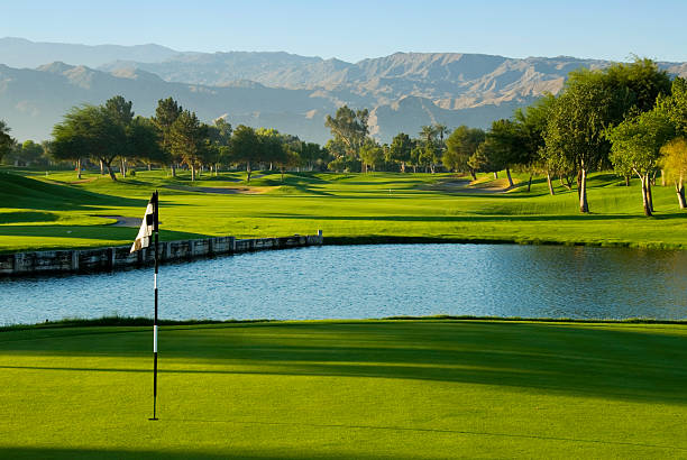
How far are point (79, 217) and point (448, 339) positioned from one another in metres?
50.6

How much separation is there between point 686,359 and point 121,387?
36.2 feet

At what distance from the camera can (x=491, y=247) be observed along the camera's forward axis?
52.3m

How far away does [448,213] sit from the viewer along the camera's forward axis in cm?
7194

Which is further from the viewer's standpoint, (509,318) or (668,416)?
(509,318)

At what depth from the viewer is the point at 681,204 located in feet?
217

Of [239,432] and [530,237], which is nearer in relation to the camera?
[239,432]

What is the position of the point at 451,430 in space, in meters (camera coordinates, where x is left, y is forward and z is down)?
(-1.34, 8.50, 2.48)

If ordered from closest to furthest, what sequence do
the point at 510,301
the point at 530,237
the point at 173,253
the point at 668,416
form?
the point at 668,416 → the point at 510,301 → the point at 173,253 → the point at 530,237

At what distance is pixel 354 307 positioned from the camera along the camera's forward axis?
99.7 feet

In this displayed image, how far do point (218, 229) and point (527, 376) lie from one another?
4639 cm

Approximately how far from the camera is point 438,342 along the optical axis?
48.0 feet

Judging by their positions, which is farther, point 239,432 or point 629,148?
point 629,148

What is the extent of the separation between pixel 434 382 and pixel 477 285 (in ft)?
86.9

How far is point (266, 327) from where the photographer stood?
17.3 metres

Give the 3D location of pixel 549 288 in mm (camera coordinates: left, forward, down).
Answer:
(-10791, 35969, 3087)

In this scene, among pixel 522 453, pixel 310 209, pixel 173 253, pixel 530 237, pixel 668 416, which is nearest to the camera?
pixel 522 453

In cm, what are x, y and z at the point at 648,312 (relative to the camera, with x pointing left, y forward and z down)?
(-1323, 2980, 358)

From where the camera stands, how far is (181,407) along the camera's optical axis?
934 centimetres

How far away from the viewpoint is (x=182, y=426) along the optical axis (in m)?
8.49

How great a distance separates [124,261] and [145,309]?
12602mm

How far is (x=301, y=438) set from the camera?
26.4 feet

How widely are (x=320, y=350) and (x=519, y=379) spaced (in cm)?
397
